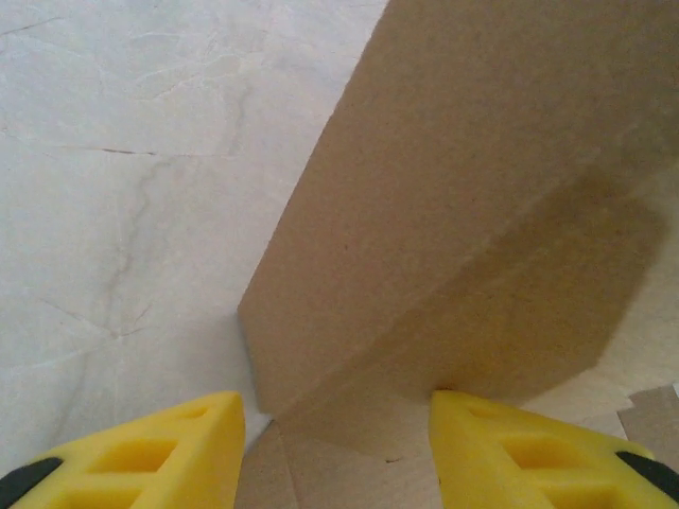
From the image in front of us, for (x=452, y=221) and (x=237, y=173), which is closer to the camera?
(x=452, y=221)

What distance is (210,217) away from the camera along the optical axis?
0.162 meters

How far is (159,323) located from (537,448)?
117mm

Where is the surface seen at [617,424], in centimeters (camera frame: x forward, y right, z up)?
(21.9, 15.1, -9.0)

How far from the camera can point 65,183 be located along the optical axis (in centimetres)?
14.2

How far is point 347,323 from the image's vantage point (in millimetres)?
87

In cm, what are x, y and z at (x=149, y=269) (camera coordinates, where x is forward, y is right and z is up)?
(14.5, -6.4, -0.5)

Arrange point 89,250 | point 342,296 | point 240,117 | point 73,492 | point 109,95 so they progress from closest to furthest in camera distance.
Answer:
point 73,492 → point 342,296 → point 89,250 → point 109,95 → point 240,117

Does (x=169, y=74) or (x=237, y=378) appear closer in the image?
(x=237, y=378)

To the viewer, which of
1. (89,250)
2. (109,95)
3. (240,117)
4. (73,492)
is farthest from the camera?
(240,117)

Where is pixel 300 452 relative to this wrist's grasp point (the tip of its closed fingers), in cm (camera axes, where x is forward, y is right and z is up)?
(5.3, -1.2, -3.4)

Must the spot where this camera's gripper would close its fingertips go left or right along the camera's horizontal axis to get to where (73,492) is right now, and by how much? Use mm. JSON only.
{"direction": "left", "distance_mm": 36}

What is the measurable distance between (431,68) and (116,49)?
15.8 cm

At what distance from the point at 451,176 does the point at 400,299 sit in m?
0.023

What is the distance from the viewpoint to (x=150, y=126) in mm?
164

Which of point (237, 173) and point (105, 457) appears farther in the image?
point (237, 173)

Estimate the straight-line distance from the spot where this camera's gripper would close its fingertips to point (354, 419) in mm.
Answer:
27

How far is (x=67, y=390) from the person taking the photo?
0.402ft

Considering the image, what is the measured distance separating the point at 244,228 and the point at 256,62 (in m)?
0.089

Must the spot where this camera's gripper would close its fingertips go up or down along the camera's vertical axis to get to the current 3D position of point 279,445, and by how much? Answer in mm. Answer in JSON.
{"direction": "down", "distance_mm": 31}

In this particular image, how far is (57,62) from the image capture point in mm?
156

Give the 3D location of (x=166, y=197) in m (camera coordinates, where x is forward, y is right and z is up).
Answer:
(0.157, -0.063, 0.022)

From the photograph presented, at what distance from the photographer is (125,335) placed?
0.442 ft

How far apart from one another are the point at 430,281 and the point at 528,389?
5.1 centimetres

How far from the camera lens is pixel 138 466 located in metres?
0.072

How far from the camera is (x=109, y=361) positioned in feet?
0.427

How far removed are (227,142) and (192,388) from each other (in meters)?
0.100
